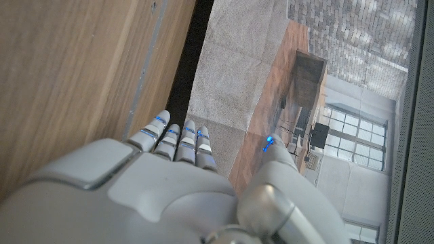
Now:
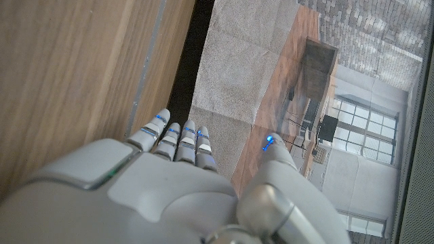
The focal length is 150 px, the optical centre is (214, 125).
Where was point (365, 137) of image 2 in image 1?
[356, 144]
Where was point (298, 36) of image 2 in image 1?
[289, 49]
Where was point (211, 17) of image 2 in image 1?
[207, 31]
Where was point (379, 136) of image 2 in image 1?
[369, 143]
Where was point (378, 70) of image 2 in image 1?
[365, 80]
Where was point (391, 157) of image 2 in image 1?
[382, 164]
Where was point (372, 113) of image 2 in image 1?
[362, 121]
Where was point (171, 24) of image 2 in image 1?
[167, 38]
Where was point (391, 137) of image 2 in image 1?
[381, 144]
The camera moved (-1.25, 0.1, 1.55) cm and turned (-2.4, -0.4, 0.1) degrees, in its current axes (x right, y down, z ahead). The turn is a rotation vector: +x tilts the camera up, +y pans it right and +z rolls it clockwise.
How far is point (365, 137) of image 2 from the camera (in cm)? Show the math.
Match in image 1: (356, 144)
Lens distortion: small
With the camera's turn undone = (356, 144) rotated by (2.4, 0.4, -0.1) degrees = (357, 138)
Disparity in x = 357 - 365 = -8 px, too small to triangulate
Estimated depth ≈ 51.8 cm
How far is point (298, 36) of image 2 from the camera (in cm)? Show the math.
Match in image 1: (289, 49)
Lens distortion: small, but non-square pixels can throw off triangulation
Estimated depth ≈ 47.9 cm
